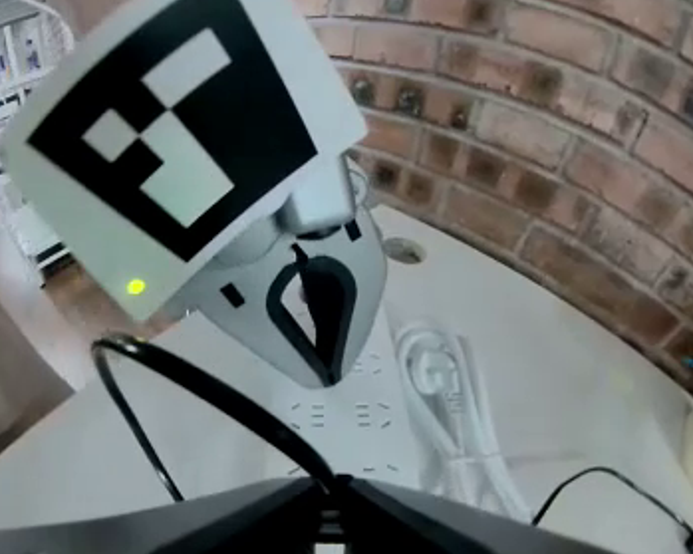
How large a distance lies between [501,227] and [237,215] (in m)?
0.390

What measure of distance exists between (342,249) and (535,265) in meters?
0.349

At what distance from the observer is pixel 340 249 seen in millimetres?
143

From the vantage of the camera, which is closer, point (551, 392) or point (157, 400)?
point (157, 400)

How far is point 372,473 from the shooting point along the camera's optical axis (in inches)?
5.82

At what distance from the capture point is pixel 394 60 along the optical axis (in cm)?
37.1

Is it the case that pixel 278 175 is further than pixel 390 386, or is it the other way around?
pixel 390 386

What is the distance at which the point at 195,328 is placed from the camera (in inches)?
9.99

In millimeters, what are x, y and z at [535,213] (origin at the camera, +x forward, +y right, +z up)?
(350, 238, 87)

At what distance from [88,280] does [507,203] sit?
183.7 centimetres

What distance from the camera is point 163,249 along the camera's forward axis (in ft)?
0.256

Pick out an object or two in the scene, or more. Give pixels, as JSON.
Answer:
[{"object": "brick wall", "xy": [660, 88]}, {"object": "cord", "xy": [187, 374]}]

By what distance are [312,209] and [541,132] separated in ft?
1.139

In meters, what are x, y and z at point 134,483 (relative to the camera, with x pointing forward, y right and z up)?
(0.145, -0.146, -0.134)

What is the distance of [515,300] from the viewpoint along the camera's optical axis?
34.3 cm

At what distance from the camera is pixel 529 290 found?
36.5 cm

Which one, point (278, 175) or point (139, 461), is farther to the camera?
point (139, 461)

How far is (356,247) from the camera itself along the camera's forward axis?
0.146 metres
